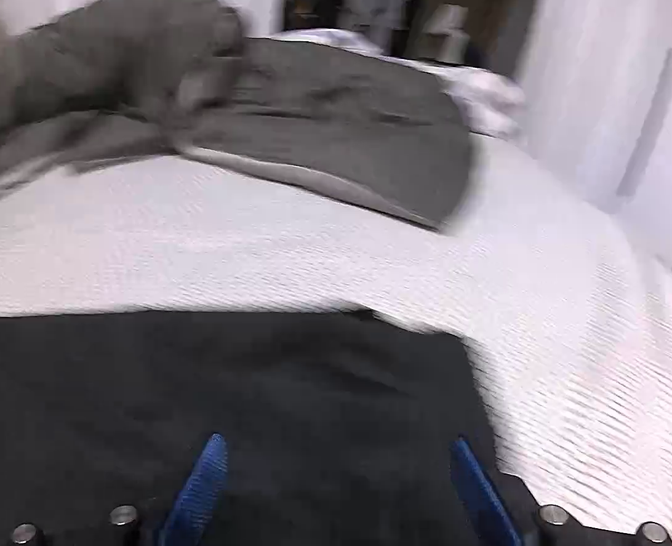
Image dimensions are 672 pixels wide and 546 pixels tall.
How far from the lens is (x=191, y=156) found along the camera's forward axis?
521 millimetres

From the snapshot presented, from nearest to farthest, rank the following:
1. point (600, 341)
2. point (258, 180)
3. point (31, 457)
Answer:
point (31, 457) → point (600, 341) → point (258, 180)

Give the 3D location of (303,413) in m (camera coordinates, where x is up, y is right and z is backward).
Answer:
(-0.066, -0.015, -0.169)

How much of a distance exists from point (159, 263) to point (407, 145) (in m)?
0.417

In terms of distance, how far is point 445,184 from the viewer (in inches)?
19.47

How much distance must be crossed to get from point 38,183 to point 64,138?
0.112 meters

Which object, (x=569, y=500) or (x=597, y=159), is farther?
(x=597, y=159)

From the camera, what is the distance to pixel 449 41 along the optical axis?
169.1cm

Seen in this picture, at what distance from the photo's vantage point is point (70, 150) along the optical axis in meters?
0.538

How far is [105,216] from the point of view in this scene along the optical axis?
38.1 cm

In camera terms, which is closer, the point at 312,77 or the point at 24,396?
the point at 24,396

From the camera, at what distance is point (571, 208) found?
0.530m

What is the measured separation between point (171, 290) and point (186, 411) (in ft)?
0.446

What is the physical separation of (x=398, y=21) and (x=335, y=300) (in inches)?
112.11

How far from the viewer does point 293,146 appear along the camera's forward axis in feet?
1.641

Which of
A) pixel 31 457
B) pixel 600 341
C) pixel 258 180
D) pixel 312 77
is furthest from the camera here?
pixel 312 77

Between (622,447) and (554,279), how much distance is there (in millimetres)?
202

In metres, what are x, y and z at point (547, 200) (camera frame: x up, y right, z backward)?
(0.130, 0.340, -0.544)

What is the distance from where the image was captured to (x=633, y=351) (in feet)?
0.869

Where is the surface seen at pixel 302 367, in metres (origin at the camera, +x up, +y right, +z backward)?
(-0.049, -0.017, -0.192)

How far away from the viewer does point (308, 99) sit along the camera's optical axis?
636mm

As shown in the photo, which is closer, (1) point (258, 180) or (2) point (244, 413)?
(2) point (244, 413)

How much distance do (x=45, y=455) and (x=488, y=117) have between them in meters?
1.143
